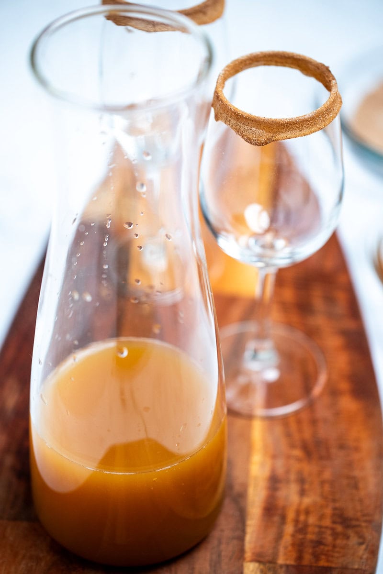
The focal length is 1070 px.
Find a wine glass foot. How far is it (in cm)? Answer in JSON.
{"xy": [270, 370], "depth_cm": 65.5}
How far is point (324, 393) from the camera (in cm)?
62.7
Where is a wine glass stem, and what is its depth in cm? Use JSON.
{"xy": [263, 333], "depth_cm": 65.2}
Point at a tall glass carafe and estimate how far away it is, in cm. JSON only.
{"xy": [127, 293], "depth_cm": 48.8}
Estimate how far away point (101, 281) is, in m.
0.49
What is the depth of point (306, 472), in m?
0.57
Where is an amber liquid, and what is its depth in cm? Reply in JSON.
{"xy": [129, 452], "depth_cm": 48.4}
